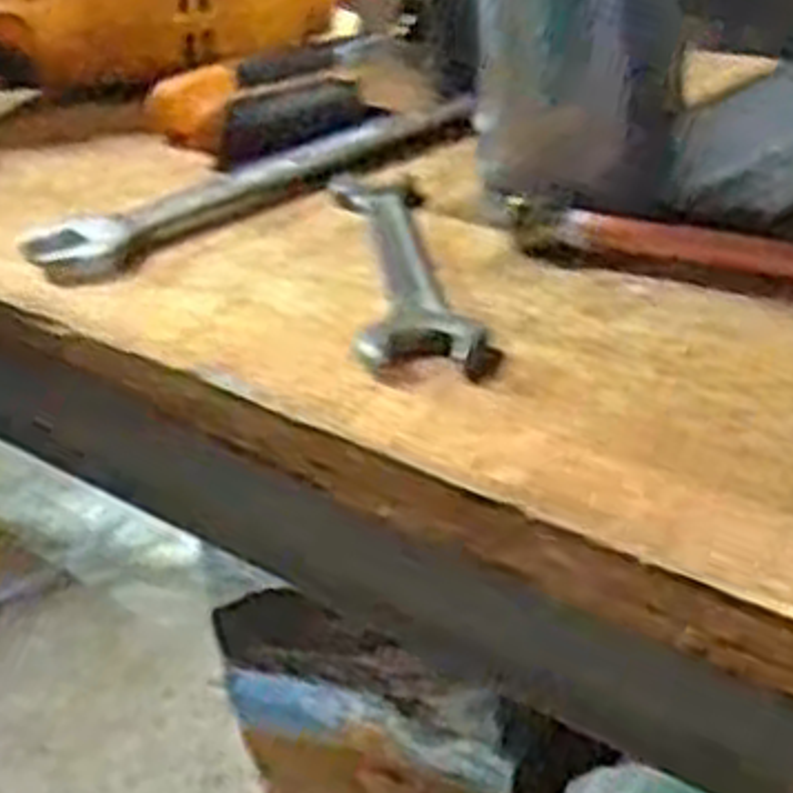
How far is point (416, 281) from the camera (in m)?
0.366
